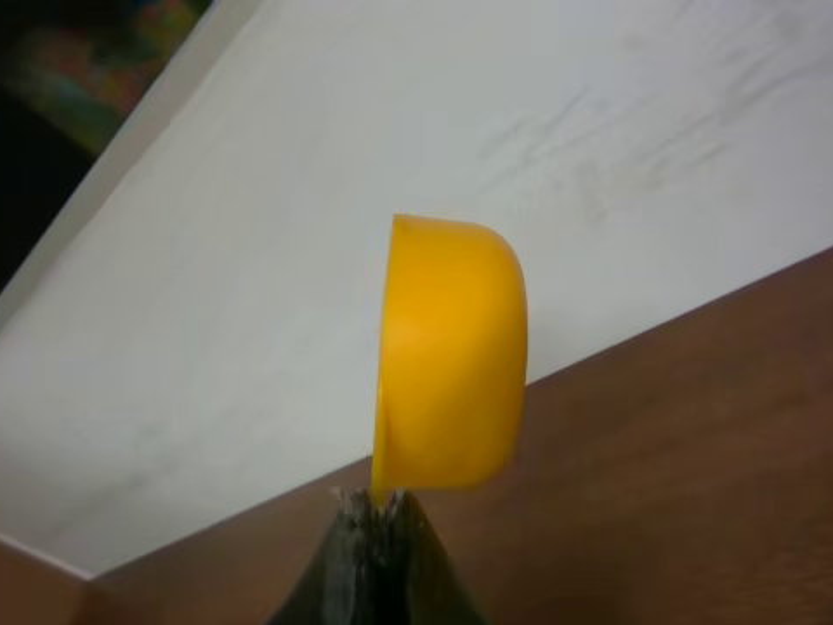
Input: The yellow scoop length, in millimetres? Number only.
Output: 50
